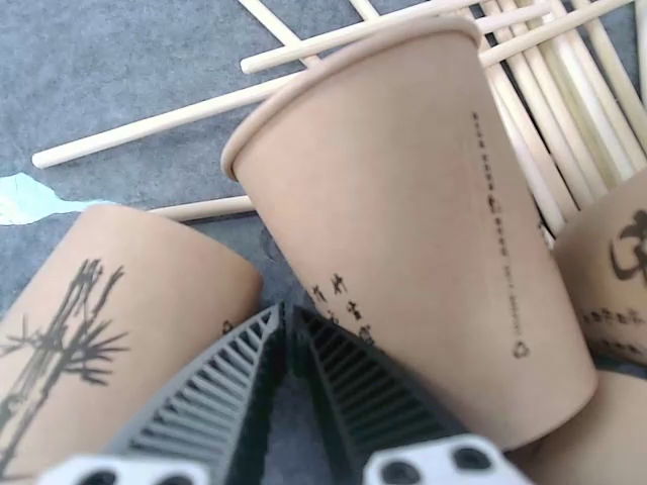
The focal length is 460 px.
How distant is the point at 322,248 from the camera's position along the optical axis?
107mm

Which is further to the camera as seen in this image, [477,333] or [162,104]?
[162,104]

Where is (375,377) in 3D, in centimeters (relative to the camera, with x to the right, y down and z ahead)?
(1.1, 2.7, 9.3)

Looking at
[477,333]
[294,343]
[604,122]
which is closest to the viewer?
[477,333]

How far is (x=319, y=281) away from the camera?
11.2 centimetres

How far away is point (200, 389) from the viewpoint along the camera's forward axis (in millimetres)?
91

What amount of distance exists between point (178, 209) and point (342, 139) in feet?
0.275

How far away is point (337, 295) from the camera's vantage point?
4.29 inches

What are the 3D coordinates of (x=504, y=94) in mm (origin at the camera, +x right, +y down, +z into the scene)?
(69, -56, 172)

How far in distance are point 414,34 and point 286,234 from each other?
2.11 inches

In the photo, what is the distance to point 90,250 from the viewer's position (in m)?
0.110

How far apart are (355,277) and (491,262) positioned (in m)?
0.029

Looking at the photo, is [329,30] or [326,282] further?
[329,30]

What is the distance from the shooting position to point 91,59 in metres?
0.178

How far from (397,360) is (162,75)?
0.141m

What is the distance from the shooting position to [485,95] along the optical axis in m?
0.105

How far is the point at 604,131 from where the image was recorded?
0.543 ft

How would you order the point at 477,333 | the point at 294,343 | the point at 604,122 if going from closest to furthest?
the point at 477,333 < the point at 294,343 < the point at 604,122

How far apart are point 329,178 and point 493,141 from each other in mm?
38

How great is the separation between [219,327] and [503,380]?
6.8 centimetres

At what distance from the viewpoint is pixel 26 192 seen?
0.536 feet

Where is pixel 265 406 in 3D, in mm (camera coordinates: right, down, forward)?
(-13, 37, 103)

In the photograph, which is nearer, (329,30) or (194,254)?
(194,254)
